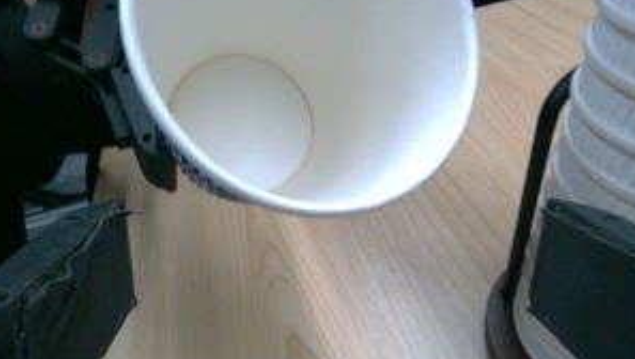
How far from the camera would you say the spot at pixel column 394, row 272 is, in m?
0.267 meters

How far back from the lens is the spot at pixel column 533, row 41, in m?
0.460 meters

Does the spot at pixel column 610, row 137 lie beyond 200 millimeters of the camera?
no

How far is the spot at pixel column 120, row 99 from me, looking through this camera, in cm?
15.1 centimeters

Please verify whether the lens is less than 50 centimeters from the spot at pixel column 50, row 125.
yes

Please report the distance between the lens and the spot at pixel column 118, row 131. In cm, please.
14.8 centimeters

